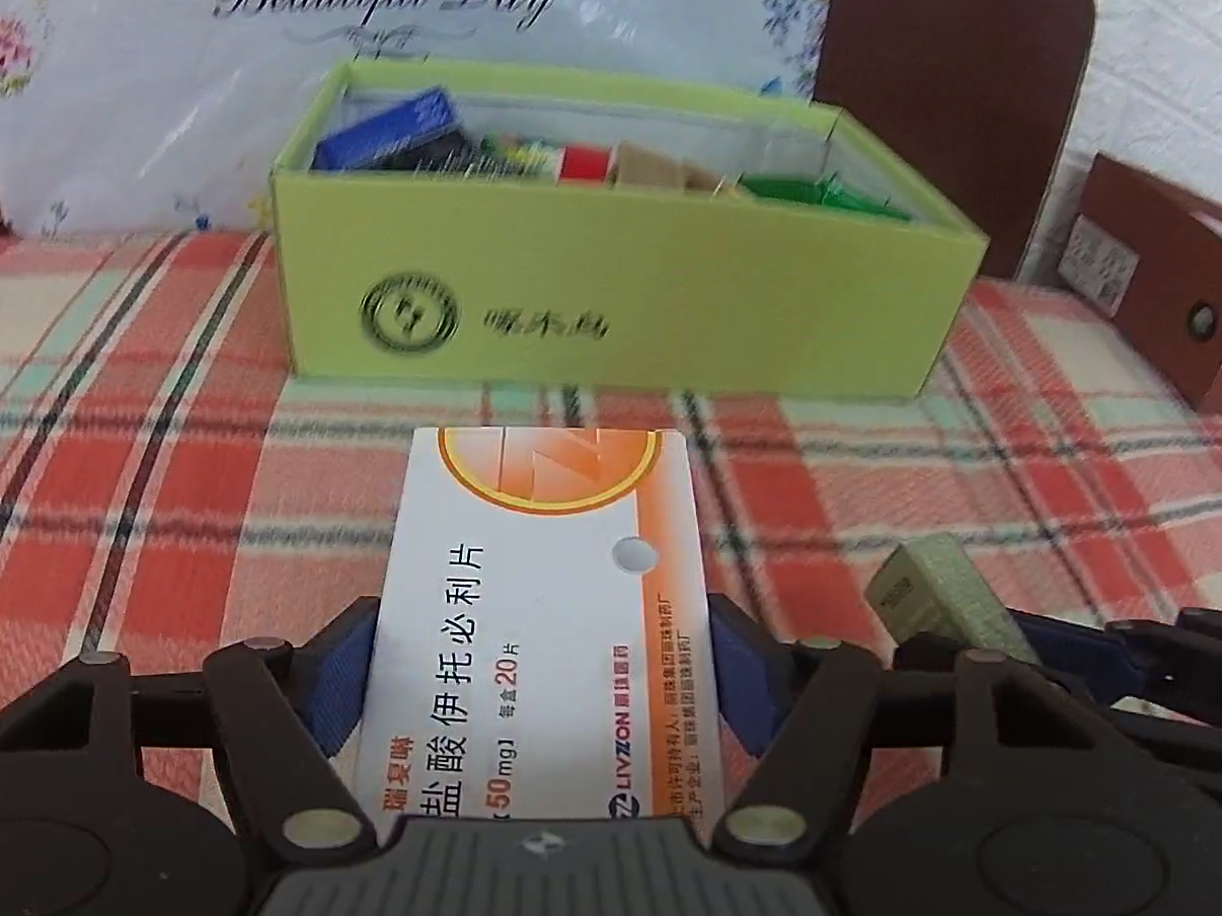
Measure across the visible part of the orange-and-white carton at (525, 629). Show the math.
True span ≈ 6.2 cm
Endpoints: (376, 631), (707, 628)
Apparent span = sqrt((707 - 376)^2 + (631 - 628)^2) = 331 px
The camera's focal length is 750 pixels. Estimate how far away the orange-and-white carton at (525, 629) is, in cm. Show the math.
Distance from the camera = focal length * true span / apparent span = 750 * 6.2 / 331 = 14.0 cm
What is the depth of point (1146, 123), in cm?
41.6
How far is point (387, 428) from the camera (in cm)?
26.8
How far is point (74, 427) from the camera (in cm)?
24.7
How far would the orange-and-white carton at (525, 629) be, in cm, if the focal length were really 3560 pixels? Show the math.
Distance from the camera = focal length * true span / apparent span = 3560 * 6.2 / 331 = 66.7 cm
